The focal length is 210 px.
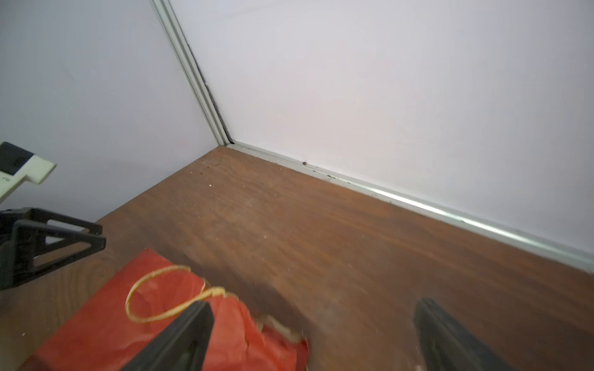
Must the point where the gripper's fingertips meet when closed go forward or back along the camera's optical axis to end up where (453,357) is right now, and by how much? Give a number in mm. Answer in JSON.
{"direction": "back", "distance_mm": 32}

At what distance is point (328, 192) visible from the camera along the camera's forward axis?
0.424 m

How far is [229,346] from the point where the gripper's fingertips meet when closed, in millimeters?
198

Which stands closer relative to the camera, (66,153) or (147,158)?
(66,153)

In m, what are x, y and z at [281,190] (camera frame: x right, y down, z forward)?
(-0.044, 0.011, 0.453)

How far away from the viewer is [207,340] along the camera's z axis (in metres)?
0.098

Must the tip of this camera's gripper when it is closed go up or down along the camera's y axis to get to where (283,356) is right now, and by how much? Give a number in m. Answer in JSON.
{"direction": "down", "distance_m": 0.120}

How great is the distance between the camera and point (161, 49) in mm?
507

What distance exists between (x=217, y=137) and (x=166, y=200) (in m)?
0.254

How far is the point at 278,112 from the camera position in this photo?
18.48 inches

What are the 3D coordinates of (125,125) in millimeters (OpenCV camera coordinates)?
(-434, -138, 508)

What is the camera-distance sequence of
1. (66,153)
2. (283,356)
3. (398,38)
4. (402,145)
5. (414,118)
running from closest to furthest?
(283,356) < (398,38) < (414,118) < (402,145) < (66,153)

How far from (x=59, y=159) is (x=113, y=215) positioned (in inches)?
5.76

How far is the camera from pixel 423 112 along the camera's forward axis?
11.33 inches

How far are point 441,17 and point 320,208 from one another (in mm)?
294

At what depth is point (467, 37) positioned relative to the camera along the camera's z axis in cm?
22.1

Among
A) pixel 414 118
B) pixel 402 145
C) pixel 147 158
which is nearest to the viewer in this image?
pixel 414 118

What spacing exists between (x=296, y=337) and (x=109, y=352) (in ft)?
0.787

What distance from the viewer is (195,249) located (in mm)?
369

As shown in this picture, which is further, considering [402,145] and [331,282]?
[402,145]

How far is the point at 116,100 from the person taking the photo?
0.482m

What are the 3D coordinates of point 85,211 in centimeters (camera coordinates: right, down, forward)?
(-52.0, 5.8, 49.6)

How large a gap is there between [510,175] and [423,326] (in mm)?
299

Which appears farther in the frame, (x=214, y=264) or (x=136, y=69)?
(x=136, y=69)

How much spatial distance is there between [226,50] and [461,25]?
42.5 centimetres

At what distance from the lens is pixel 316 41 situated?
32.0 cm

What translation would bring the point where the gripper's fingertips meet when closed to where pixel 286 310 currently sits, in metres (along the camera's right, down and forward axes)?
(-0.022, 0.099, 0.171)
